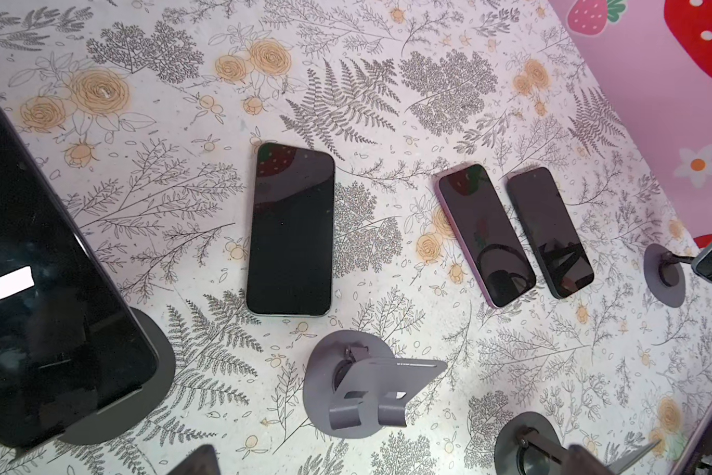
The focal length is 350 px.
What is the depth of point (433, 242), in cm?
35.3
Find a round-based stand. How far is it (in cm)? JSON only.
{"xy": [527, 470], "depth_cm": 32.8}
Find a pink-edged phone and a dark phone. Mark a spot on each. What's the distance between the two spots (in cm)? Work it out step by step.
Pink-edged phone: at (464, 190), depth ≈ 37.0 cm
Dark phone: at (27, 337), depth ≈ 15.9 cm
Gap in the image plane ≈ 26.1 cm
Depth gap = 37.0 − 15.9 = 21.1 cm
Total distance = √(gap in the image plane² + depth gap²) = √(26.1² + 21.1²) = 33.6 cm
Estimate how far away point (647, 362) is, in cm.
41.7
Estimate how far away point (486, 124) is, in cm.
41.8
